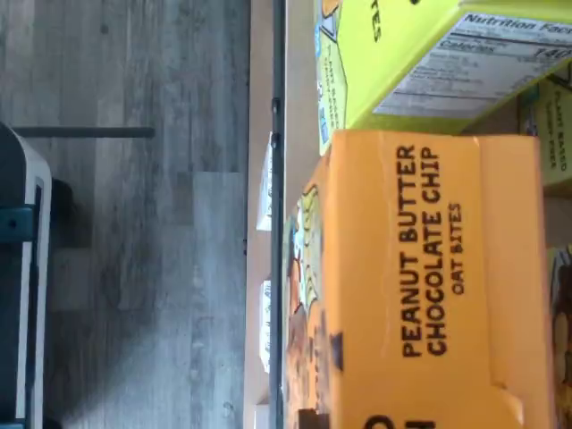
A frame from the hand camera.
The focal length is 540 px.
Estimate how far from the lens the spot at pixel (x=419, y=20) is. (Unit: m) Depth: 0.153 m.
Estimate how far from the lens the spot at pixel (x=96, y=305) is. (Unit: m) Depth: 0.945 m.
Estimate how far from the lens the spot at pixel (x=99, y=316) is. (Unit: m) Depth: 0.942 m.
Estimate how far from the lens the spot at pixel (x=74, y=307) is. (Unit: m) Depth: 0.940 m.
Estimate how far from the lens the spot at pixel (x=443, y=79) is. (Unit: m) Depth: 0.174 m.
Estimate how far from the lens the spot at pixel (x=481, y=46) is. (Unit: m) Depth: 0.151 m.
